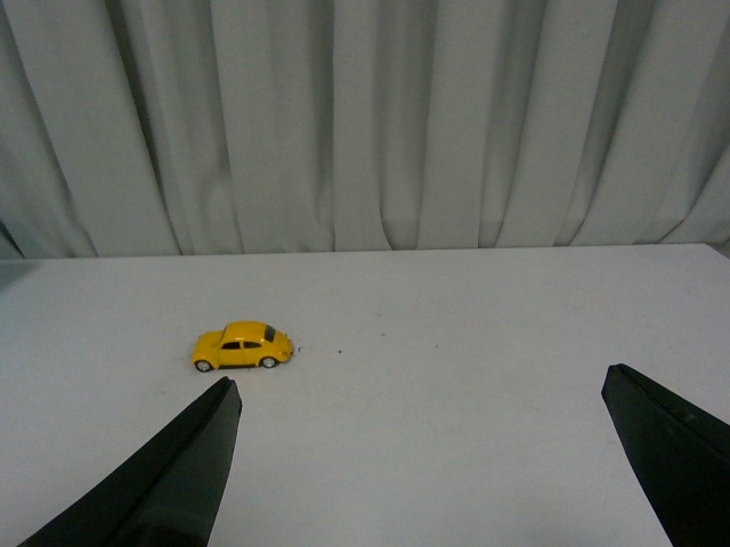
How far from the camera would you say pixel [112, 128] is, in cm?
~56.0 centimetres
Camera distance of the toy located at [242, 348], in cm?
~46.1 centimetres
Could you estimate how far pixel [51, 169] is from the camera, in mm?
~595 millimetres
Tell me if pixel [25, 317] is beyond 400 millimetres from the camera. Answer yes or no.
Yes
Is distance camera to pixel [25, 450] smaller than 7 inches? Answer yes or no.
No
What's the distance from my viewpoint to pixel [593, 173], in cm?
~62.3 centimetres
